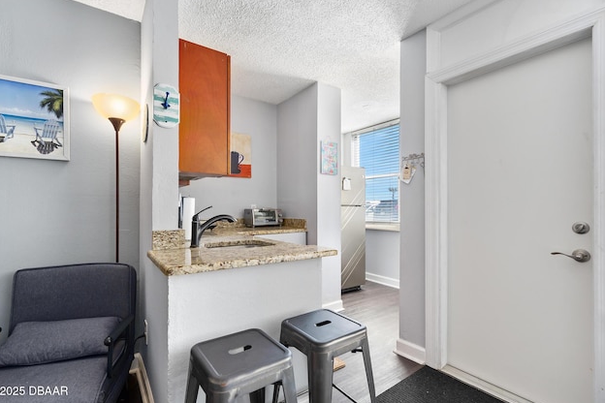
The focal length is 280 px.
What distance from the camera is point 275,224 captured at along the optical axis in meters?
3.42

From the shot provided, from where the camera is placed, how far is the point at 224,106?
78.3 inches

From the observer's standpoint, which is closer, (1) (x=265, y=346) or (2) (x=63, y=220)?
(1) (x=265, y=346)

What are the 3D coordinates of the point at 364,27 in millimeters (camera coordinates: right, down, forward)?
(479, -1358, 2162)

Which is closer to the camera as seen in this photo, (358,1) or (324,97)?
(358,1)

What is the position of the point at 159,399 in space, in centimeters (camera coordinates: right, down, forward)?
(-71, 99, 136)

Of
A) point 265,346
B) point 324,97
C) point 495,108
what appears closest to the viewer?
point 265,346

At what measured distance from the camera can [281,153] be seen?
3729 mm

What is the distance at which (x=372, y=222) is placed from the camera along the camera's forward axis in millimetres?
4735

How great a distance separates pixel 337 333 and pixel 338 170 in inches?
92.3

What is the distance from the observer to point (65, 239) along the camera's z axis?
1.86m

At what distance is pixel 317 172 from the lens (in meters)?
3.16

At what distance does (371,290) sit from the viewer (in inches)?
159

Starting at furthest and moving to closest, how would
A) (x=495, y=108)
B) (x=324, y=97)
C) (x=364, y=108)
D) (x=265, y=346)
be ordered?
(x=364, y=108) > (x=324, y=97) > (x=495, y=108) > (x=265, y=346)

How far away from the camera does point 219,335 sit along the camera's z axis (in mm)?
1269

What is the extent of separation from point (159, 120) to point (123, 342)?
4.29ft

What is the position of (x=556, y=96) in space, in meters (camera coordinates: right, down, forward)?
(1.44, -0.60, 1.59)

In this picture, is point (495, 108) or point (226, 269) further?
point (495, 108)

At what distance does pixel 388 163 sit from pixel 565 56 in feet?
9.64

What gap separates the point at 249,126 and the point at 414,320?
2857 mm

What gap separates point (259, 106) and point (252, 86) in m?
0.45

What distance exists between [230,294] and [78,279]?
1.15 metres

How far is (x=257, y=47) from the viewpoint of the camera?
8.08ft
